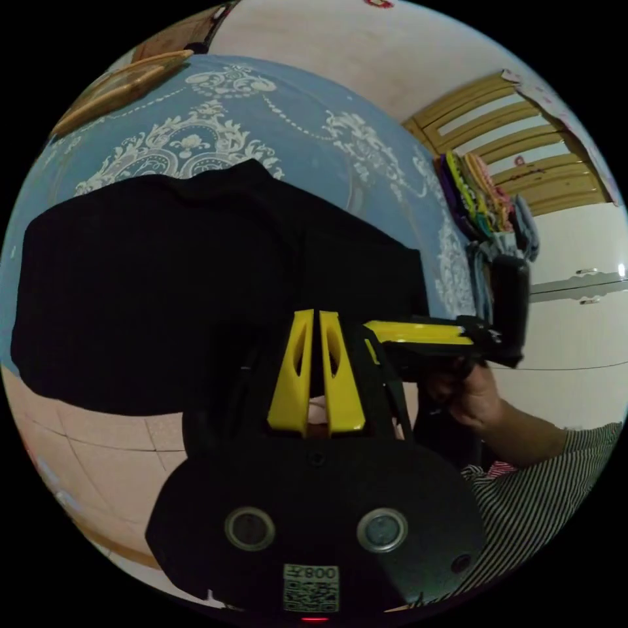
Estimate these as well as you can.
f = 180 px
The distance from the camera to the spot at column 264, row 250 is 231 mm.
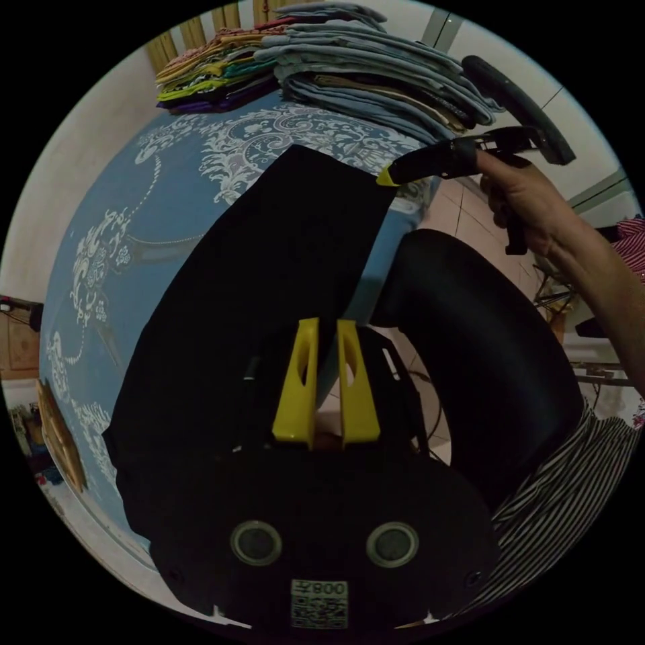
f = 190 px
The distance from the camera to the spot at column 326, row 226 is 245 mm.
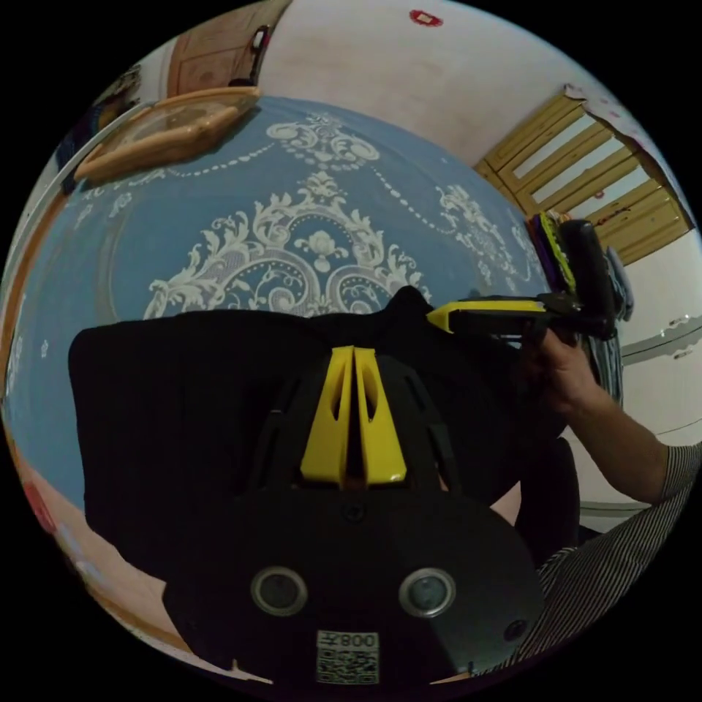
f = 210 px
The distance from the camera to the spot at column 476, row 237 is 443 mm.
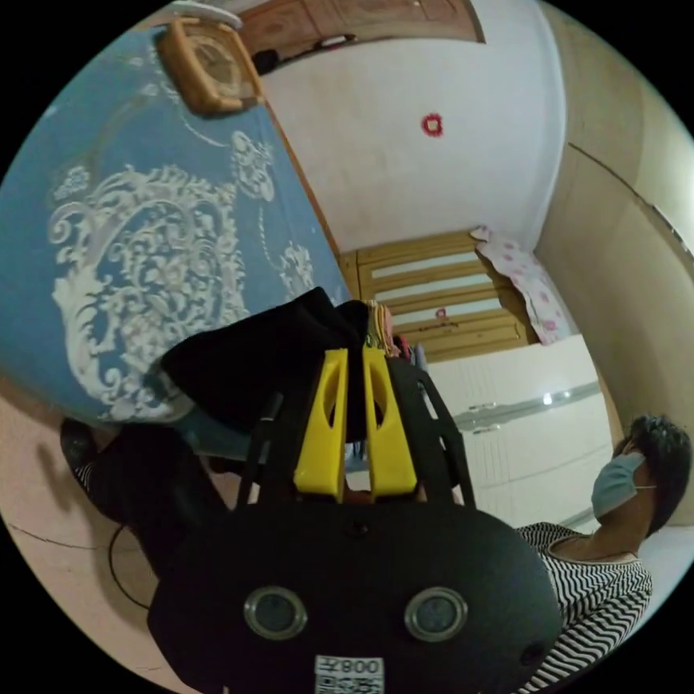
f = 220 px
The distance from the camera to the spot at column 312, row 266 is 1006 mm.
